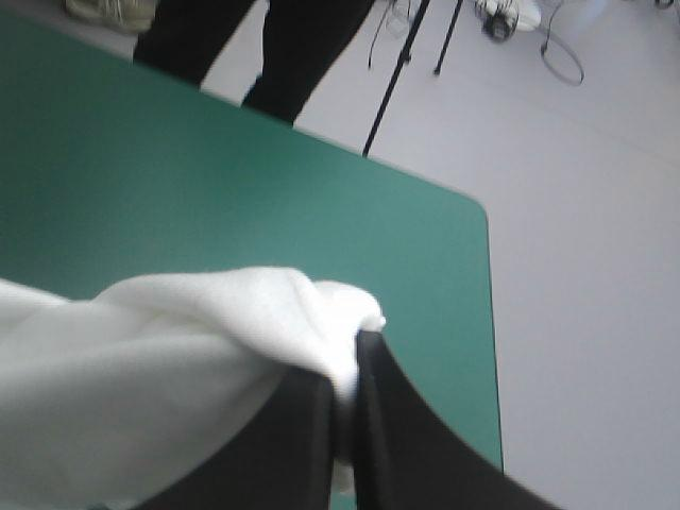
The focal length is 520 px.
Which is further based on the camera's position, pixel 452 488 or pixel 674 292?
pixel 674 292

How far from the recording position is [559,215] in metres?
2.07

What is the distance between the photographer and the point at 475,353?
634 millimetres

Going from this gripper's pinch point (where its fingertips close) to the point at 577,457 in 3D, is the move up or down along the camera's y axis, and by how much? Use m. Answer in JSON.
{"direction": "down", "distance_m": 0.609}

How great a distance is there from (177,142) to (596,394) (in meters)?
1.55

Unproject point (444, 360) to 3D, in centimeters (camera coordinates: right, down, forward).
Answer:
(12.3, 15.1, 61.2)

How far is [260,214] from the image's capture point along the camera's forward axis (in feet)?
2.05

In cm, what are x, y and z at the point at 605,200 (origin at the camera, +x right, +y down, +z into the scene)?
(112.6, -12.8, 223.8)

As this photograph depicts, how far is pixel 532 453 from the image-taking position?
57.15 inches

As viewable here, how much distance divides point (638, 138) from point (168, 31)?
7.856ft

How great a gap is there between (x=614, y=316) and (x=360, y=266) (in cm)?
157.5

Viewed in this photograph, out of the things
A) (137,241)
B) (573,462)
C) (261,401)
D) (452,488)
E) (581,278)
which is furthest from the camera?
(581,278)

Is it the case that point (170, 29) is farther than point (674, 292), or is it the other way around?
point (674, 292)

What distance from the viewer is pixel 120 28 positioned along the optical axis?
5.657 feet

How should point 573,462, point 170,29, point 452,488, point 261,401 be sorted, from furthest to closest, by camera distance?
point 573,462
point 170,29
point 261,401
point 452,488

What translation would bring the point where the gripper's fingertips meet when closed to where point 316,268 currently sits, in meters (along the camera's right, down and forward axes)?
(-0.028, 0.012, 0.491)

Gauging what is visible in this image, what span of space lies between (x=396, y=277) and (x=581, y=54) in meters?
2.75

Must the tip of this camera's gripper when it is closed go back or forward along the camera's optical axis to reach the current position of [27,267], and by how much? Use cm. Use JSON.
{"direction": "forward", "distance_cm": 37.1}

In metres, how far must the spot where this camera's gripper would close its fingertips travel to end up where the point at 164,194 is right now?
0.51

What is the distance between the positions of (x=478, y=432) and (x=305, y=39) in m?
0.81

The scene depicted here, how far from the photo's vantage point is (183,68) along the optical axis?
3.829ft

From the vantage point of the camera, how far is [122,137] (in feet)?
1.99

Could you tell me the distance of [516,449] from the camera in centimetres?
143.9

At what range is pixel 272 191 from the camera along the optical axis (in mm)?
648

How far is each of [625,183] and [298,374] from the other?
103.19 inches

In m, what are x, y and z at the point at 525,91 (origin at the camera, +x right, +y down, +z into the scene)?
(0.874, -0.650, 2.476)

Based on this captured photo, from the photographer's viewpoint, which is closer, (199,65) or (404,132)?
(199,65)
